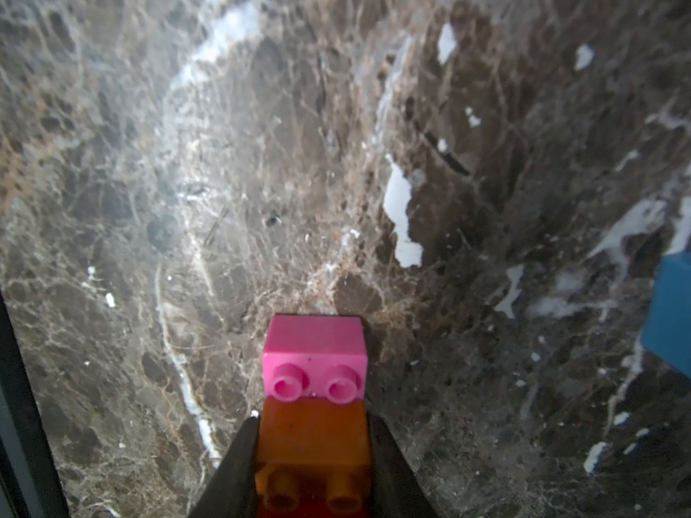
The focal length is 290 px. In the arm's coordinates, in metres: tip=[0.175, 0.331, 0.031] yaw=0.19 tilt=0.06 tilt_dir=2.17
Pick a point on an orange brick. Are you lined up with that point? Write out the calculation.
Orange brick: pixel (311, 429)
Spot straight below the gripper: (310, 432)
Error right in the image ≈ 0.000 m
Error up in the image ≈ 0.013 m
Image right, in the arm's axes = (cos(yaw), sin(yaw)) = (cos(0.19), sin(0.19)) = (0.982, 0.189)
Image up, in the arm's axes = (-sin(yaw), cos(yaw)) = (-0.189, 0.982)
Move = error right * image right + error up * image up = 0.000 * (0.982, 0.189) + 0.013 * (-0.189, 0.982) = (-0.002, 0.013) m
Goal = tip + move = (0.175, 0.331) + (-0.002, 0.013) = (0.173, 0.344) m
Length of the move = sqrt((-0.002)^2 + 0.013^2) = 0.013 m
Lined up (within 0.02 m)? 0.013 < 0.02, so yes
